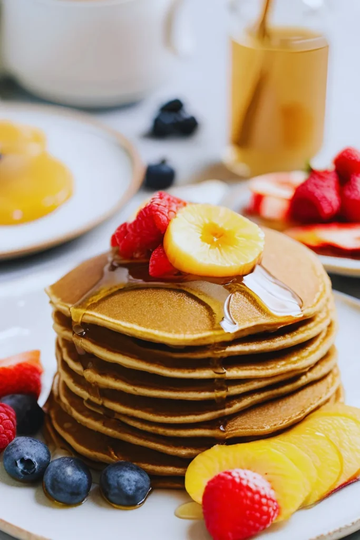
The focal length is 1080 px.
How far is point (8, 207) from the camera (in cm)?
56.2
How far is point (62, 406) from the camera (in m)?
0.417
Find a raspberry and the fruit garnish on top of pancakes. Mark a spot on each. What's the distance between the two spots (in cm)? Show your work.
Raspberry: at (147, 227), depth ≈ 40.1 cm
Fruit garnish on top of pancakes: at (190, 239), depth ≈ 39.4 cm
Gap across the image ≈ 1.7 cm
Depth gap = 40.1 − 39.4 = 0.7 cm
Distance = √(gap across the image² + depth gap²) = √(1.7² + 0.7²) = 1.8 cm
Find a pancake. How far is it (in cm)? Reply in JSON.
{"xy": [189, 298], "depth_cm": 38.8}
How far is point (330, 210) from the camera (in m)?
0.519
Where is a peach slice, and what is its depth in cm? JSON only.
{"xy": [255, 463], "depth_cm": 37.1}
